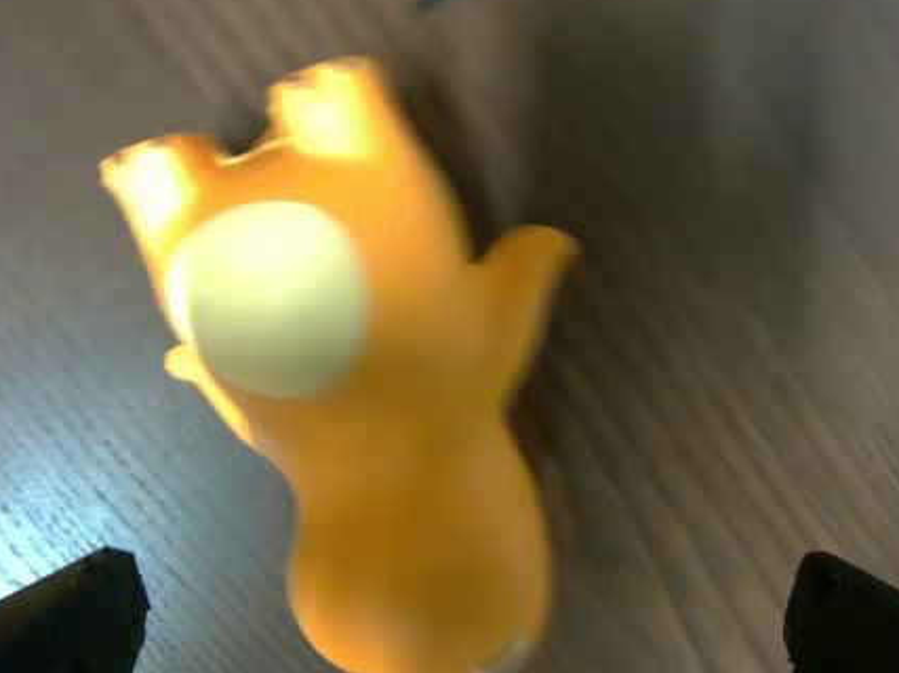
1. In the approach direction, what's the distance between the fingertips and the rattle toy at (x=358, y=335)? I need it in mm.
The rattle toy at (x=358, y=335) is 53 millimetres ahead.
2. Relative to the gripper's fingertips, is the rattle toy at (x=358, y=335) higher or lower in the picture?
In the picture, the rattle toy at (x=358, y=335) appears higher than the gripper's fingertips.
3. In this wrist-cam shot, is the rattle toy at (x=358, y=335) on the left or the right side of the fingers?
Left, I think.
